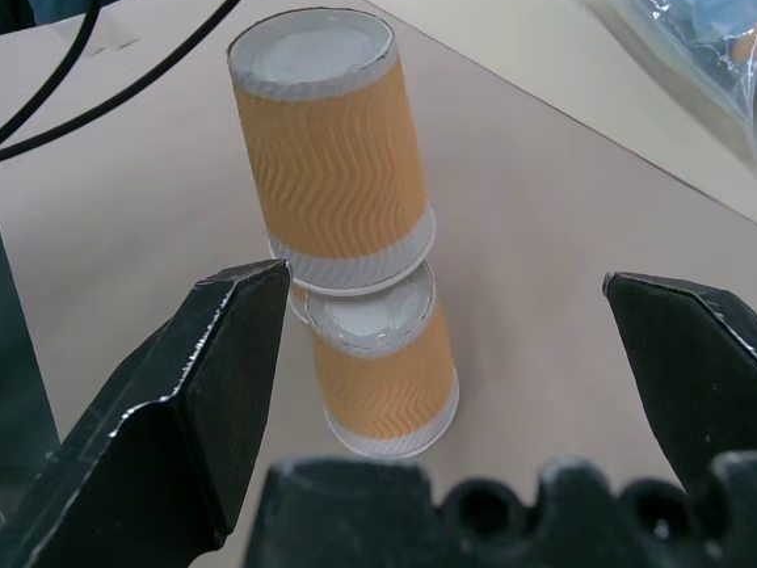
Quick check: width of the top cup? Reply in plain English.
Around 52 mm, I'd say.
What's the end-to-end length of the top cup? Reply in plain English.
Probably 94 mm.
